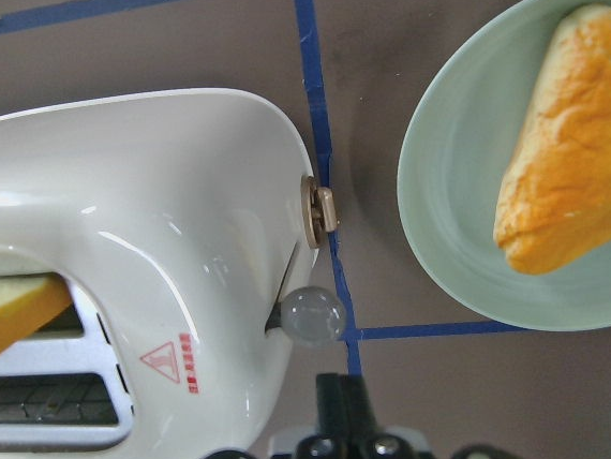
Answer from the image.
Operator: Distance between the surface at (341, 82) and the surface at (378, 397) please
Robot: Around 24.0 cm.
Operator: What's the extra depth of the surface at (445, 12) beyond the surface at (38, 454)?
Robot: 5.5 cm farther.
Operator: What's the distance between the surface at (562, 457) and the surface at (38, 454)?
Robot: It's about 37.5 cm.
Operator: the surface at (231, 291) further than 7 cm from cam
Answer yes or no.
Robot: yes
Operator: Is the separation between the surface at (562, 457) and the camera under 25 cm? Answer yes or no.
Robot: no
